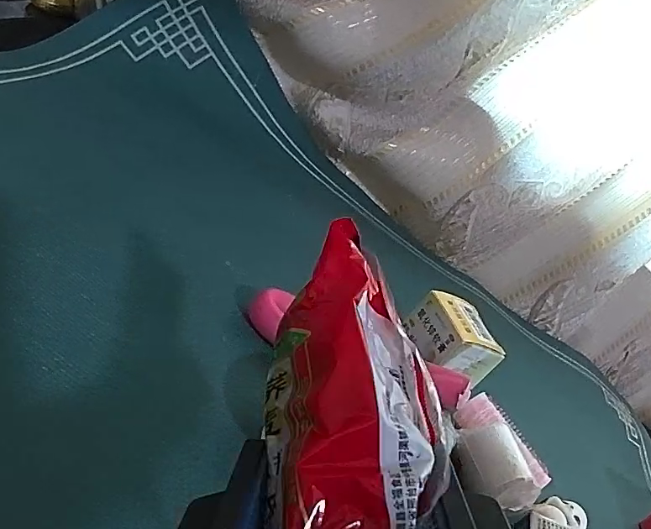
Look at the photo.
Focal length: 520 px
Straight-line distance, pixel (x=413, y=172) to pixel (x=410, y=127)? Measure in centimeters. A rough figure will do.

5 centimeters

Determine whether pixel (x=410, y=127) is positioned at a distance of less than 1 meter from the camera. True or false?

true

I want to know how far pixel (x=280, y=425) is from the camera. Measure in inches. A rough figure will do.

4 inches

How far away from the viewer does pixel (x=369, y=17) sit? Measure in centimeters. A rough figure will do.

45 centimeters

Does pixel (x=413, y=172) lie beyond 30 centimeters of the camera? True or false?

true

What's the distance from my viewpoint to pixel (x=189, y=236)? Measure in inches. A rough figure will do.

11 inches

